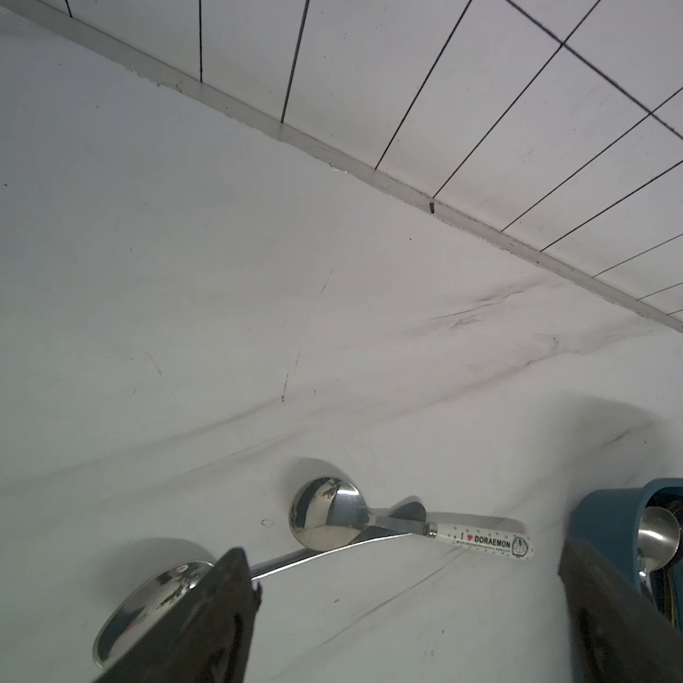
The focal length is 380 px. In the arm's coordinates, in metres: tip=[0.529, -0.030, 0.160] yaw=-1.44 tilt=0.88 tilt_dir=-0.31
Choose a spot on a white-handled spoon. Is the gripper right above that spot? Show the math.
White-handled spoon: pixel (328, 520)
Spot straight below the gripper: (284, 509)
Error right in the picture ≈ 0.025 m
Error up in the picture ≈ -0.006 m
Picture right, in the arm's axes = (cos(yaw), sin(yaw)) = (cos(-1.44), sin(-1.44)) = (0.130, -0.991)
Picture up, in the arm's axes = (-sin(yaw), cos(yaw)) = (0.991, 0.130)
Move = error right × picture right + error up × picture up = 0.025 × (0.130, -0.991) + (-0.006) × (0.991, 0.130) = (-0.003, -0.026) m
New position = tip + move = (0.529, -0.030) + (-0.003, -0.026) = (0.526, -0.056) m
Length of the move = √((-0.003)² + (-0.026)²) = 0.026 m
Lined up (within 0.02 m)? 0.026 ≥ 0.02, so no
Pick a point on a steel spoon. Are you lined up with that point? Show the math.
Steel spoon: pixel (153, 603)
Spot straight below the gripper: (284, 509)
Error right in the picture ≈ -0.057 m
Error up in the picture ≈ -0.034 m
Picture right, in the arm's axes = (cos(yaw), sin(yaw)) = (cos(-1.44), sin(-1.44)) = (0.130, -0.991)
Picture up, in the arm's axes = (-sin(yaw), cos(yaw)) = (0.991, 0.130)
Move = error right × picture right + error up × picture up = -0.057 × (0.130, -0.991) + (-0.034) × (0.991, 0.130) = (-0.041, 0.052) m
New position = tip + move = (0.529, -0.030) + (-0.041, 0.052) = (0.488, 0.022) m
Length of the move = √((-0.041)² + 0.052²) = 0.066 m
Lined up (within 0.02 m)? 0.066 ≥ 0.02, so no
